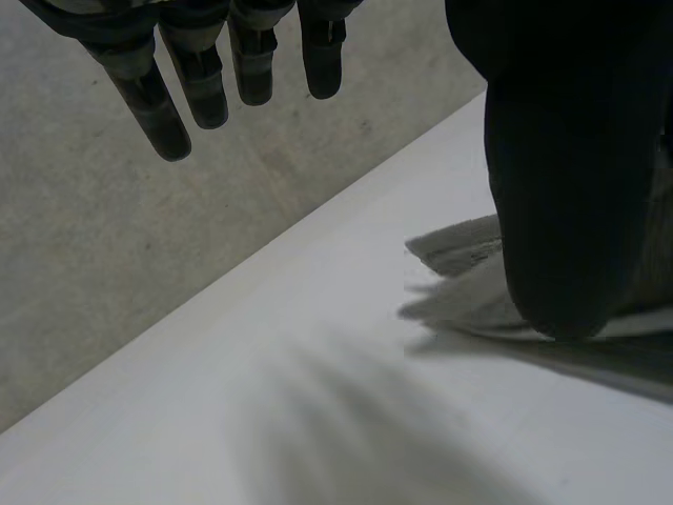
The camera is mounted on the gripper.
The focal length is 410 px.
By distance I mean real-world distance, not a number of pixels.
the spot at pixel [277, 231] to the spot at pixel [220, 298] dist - 16.5 centimetres
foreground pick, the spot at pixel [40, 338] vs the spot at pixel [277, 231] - the spot at pixel [40, 338]
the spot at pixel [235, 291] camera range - 56.5 centimetres
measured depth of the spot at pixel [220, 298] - 57.2 centimetres
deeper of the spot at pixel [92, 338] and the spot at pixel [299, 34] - the spot at pixel [299, 34]
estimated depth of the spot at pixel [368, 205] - 59.9 centimetres
